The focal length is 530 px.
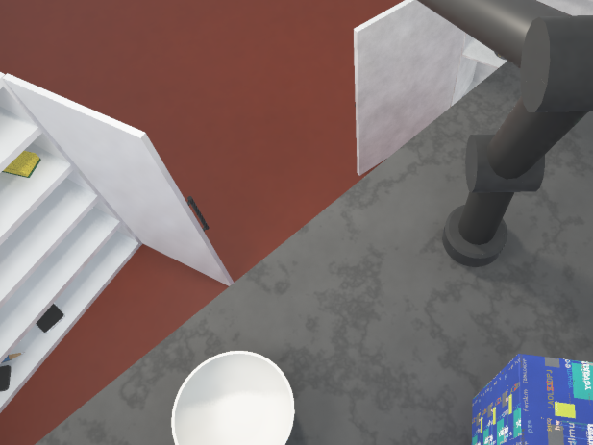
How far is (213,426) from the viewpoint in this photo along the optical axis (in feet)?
1.969

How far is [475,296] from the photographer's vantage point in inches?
25.08

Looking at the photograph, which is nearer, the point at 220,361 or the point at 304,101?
the point at 220,361

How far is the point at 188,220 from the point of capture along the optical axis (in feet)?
4.206

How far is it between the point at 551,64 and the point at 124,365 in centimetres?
152.5

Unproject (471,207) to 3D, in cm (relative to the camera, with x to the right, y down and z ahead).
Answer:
(19.5, -1.7, 57.7)

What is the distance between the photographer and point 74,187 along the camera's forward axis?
151.3 centimetres

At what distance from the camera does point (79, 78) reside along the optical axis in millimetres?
2160

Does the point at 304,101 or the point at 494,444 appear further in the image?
the point at 304,101

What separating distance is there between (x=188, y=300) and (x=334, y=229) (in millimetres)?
1051

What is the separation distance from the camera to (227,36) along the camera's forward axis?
218.8 cm

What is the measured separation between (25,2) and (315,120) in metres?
1.468

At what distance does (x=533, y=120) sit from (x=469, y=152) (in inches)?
6.10

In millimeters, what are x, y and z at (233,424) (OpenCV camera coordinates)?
(-70, 225, 599)

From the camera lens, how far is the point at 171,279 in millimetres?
1697

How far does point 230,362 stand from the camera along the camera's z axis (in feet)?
2.000

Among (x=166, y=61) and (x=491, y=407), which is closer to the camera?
(x=491, y=407)

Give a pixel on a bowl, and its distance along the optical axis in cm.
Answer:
[234,405], 60.8 cm
